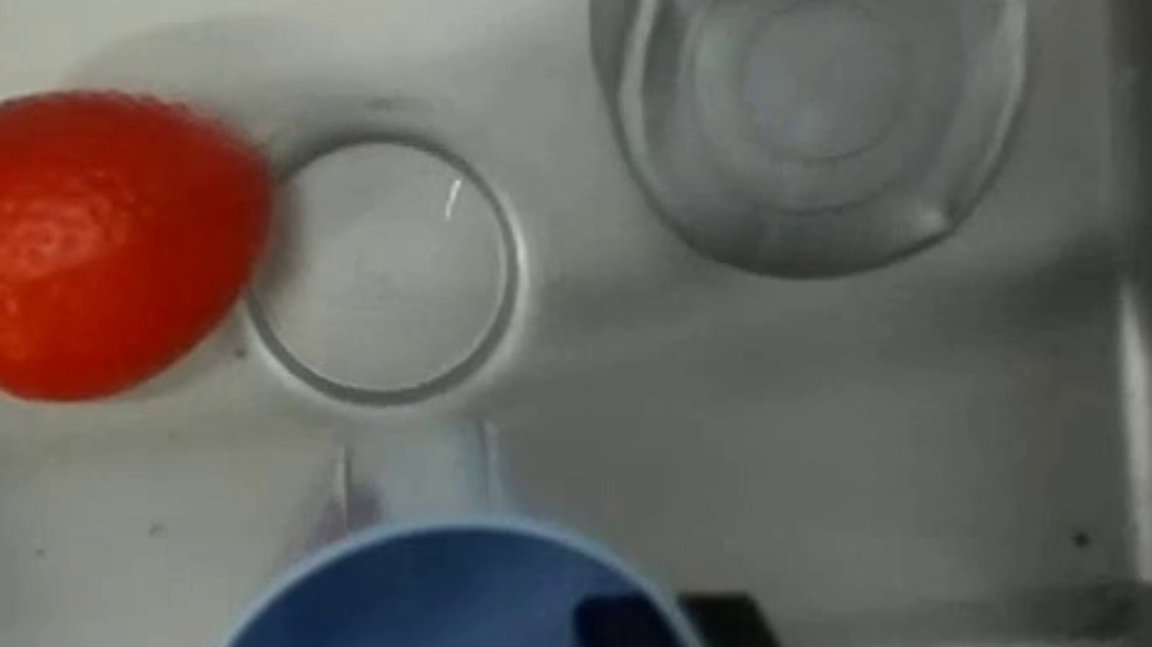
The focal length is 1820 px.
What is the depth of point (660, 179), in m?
0.188
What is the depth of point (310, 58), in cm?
25.0
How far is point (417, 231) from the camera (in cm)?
25.6
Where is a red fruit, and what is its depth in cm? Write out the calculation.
Pixel: (95, 204)
Endpoints: (95, 92), (95, 397)
Span in pixels = 397 - 92 = 305 px
Actual span ≈ 3.9 cm
Depth = focal length · actual span / span in pixels = 1820 · 3.9 / 305 = 23.3 cm
